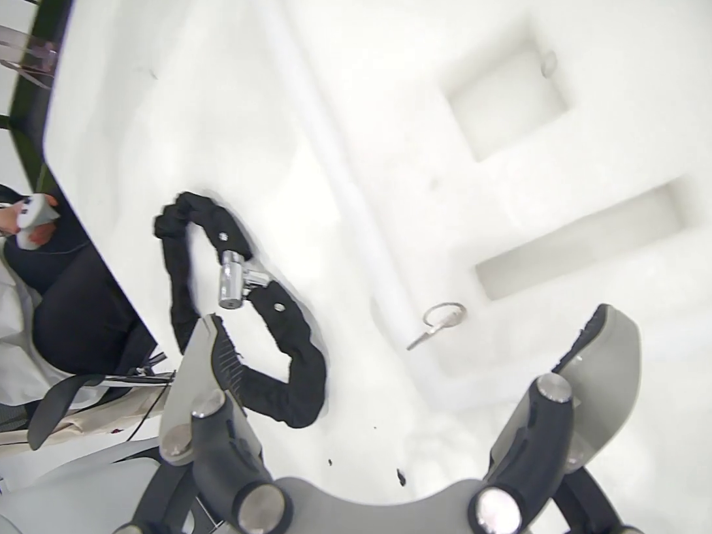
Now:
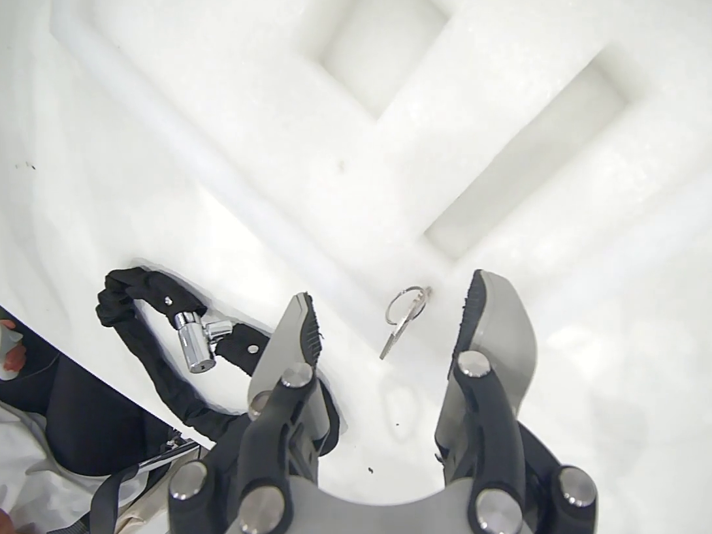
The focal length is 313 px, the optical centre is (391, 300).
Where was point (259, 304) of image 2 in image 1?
[298, 271]
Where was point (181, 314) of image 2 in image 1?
[229, 252]
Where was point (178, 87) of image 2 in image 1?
[328, 71]
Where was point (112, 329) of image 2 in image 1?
[159, 241]
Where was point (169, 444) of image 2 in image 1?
[138, 370]
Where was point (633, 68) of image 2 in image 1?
[698, 201]
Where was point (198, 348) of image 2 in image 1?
[233, 287]
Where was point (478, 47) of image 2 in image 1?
[582, 138]
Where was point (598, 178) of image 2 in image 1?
[639, 275]
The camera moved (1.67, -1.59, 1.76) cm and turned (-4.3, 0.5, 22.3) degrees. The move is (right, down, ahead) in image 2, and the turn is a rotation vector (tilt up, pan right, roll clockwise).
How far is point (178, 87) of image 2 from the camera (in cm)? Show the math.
Same point in image 1: (328, 71)
Lens distortion: too large to triangulate
Depth by eye: about 14.5 cm
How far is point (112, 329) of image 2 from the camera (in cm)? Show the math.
Same point in image 1: (159, 241)
Lens distortion: too large to triangulate
Depth by eye: about 32.6 cm
